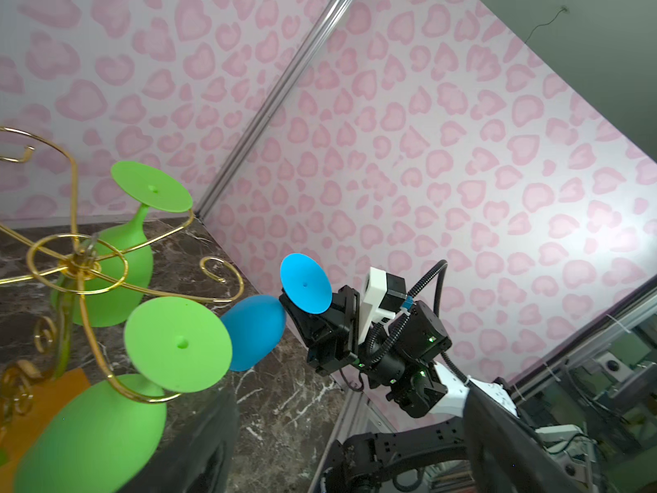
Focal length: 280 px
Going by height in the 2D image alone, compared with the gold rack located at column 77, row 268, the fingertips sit lower.
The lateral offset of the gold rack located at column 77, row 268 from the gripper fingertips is 200 millimetres to the left.
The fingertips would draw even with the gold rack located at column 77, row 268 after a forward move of 119 millimetres.
